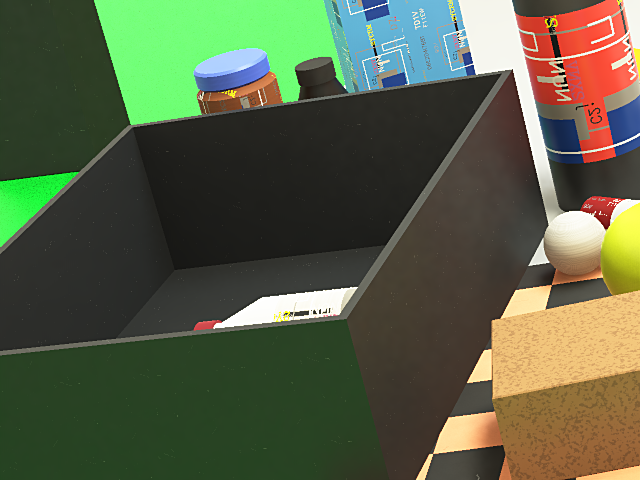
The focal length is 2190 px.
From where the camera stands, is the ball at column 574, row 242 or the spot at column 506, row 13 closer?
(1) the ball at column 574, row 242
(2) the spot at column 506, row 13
1
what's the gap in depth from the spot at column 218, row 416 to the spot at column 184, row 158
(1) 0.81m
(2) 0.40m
2
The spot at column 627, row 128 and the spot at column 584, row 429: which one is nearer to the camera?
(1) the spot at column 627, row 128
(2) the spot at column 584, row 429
2
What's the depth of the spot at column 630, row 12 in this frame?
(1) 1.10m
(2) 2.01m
2
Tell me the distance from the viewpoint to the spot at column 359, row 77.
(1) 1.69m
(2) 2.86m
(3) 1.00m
1
